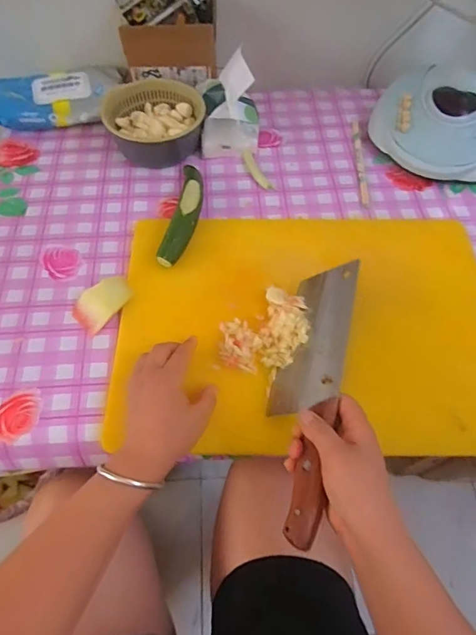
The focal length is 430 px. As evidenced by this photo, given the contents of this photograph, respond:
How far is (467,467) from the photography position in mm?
809

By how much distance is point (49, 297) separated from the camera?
58.1cm

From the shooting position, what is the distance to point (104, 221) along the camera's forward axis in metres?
0.65

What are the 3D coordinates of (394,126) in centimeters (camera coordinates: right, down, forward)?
(25.2, -30.7, 69.8)

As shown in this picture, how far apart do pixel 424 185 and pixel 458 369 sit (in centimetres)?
32.8

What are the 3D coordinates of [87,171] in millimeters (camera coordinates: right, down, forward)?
(-245, -238, 707)

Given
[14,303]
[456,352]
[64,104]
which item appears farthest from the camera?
[64,104]

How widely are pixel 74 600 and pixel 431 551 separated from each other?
823mm

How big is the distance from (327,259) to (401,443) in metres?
0.26

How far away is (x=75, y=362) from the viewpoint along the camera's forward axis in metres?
0.53

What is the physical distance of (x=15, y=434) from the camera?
48.1 centimetres

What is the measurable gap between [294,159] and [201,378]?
16.60 inches

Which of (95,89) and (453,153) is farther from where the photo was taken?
(95,89)

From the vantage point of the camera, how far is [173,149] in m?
0.69

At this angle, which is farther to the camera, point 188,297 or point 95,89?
point 95,89

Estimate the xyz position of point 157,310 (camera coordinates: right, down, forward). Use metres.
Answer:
(-0.103, -0.008, 0.553)

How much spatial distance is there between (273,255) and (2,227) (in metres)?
0.40

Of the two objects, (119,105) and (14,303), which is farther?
(119,105)

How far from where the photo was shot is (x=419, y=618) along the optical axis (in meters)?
0.32

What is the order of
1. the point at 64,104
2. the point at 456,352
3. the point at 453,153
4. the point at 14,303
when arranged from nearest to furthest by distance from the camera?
the point at 456,352 < the point at 14,303 < the point at 453,153 < the point at 64,104

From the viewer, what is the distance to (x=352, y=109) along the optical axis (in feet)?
2.57

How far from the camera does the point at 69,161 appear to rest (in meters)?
0.72

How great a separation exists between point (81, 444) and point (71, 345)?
125mm
